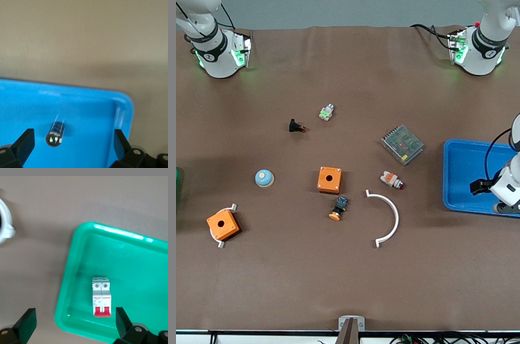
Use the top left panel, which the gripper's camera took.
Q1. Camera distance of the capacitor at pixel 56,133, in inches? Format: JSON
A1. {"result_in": 9.8}

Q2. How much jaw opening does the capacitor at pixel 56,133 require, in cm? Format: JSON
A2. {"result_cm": 2.7}

